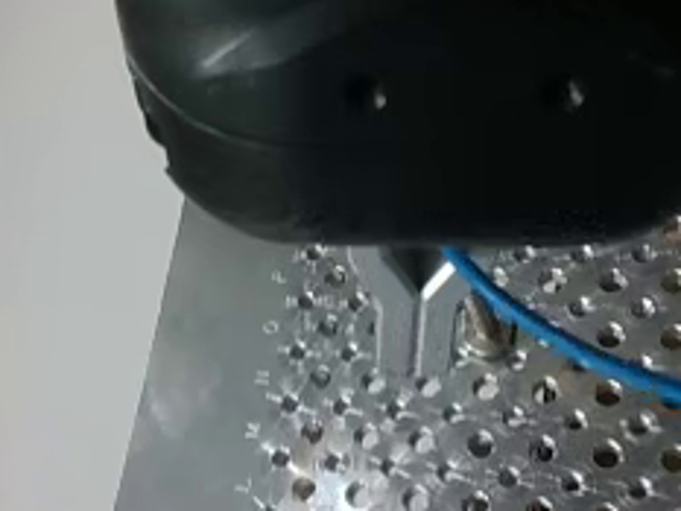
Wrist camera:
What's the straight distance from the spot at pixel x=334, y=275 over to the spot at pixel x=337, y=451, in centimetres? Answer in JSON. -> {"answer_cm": 6.8}
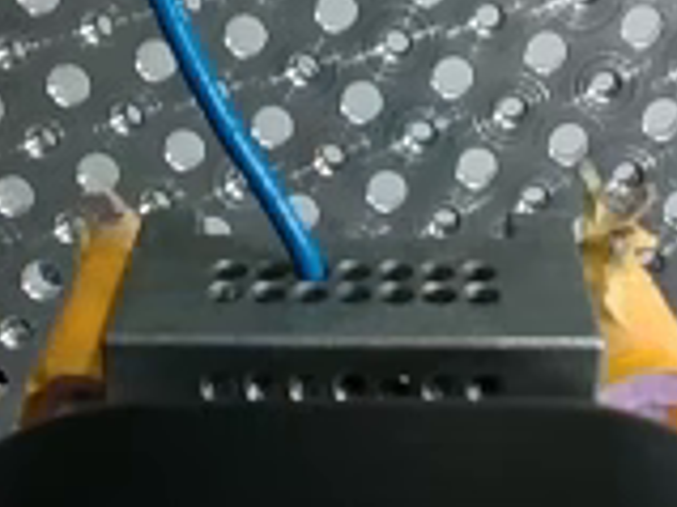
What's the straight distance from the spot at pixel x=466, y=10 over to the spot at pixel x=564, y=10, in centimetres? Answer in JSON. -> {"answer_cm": 2.0}
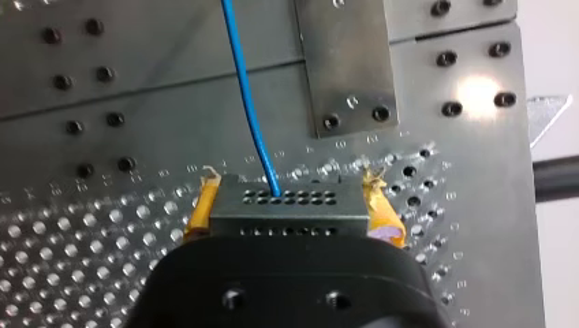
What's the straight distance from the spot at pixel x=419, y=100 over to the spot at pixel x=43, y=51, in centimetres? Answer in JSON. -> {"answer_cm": 25.0}
